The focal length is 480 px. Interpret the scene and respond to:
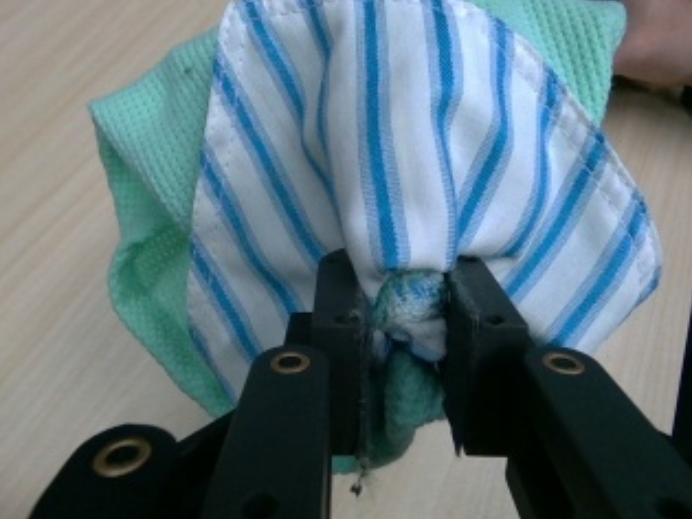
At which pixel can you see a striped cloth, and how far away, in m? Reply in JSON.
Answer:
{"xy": [418, 159], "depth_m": 0.090}

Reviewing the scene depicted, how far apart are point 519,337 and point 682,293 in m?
0.283

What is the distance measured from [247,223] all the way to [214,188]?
0.43 inches

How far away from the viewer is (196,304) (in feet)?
0.388

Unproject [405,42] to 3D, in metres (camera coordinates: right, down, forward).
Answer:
(0.012, -0.042, 0.093)

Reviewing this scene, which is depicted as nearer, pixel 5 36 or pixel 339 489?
pixel 339 489

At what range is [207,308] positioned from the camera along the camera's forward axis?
0.390 ft

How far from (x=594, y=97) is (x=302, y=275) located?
8.3 centimetres

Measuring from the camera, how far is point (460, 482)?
234mm

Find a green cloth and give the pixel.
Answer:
[148, 201]

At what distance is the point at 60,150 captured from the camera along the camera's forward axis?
0.285 m

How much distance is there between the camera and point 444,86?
92 mm

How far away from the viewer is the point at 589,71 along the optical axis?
0.370 feet

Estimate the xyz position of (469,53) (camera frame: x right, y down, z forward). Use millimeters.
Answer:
(25, -41, 94)

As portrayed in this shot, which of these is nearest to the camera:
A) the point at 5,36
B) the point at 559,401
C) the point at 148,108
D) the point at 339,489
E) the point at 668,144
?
the point at 559,401

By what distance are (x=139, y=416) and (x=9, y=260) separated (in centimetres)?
11.1

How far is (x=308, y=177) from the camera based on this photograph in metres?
0.110

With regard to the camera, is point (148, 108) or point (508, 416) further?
point (148, 108)

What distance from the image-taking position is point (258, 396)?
0.064m
